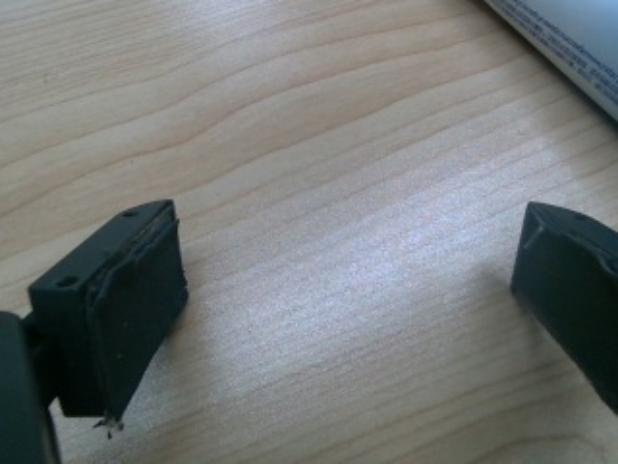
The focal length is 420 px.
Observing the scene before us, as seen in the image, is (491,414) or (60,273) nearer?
(60,273)

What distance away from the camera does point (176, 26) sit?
0.470 feet

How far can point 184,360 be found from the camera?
0.099 m

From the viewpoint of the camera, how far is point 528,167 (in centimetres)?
11.9

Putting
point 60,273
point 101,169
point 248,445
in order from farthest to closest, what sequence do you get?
point 101,169 > point 248,445 > point 60,273

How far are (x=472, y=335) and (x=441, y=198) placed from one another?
0.124 ft

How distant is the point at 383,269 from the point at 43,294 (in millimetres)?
74

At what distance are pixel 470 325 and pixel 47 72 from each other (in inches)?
5.79

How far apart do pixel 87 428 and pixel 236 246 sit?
0.052 m

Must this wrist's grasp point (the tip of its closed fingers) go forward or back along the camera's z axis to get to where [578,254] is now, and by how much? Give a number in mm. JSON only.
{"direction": "back", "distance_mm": 37}

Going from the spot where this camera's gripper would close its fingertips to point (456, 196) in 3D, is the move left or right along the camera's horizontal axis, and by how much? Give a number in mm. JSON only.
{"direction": "right", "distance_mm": 28}

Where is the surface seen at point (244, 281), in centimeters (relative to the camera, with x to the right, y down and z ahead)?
(-1.6, 1.2, 10.7)

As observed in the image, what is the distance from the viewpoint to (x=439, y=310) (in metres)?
0.103

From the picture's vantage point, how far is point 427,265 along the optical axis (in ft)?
0.353

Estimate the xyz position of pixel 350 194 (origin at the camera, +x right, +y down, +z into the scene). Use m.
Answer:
(0.012, -0.010, 0.116)

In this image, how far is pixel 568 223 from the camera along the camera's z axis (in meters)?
0.081

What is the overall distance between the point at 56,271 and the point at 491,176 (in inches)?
4.22

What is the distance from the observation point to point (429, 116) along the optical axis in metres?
0.127

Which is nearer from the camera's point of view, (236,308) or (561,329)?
(561,329)

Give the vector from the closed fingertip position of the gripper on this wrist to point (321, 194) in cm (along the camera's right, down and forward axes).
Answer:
(-1.0, -1.2, 0.5)

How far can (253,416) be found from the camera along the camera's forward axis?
3.70 inches

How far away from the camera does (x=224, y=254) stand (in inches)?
4.32

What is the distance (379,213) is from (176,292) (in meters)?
0.056

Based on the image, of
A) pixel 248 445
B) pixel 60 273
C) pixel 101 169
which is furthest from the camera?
pixel 101 169

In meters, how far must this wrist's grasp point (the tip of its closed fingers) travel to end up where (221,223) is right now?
0.037

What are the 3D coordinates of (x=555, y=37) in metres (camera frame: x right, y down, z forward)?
(0.074, -0.058, 0.123)

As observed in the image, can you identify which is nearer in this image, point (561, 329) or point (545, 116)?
point (561, 329)
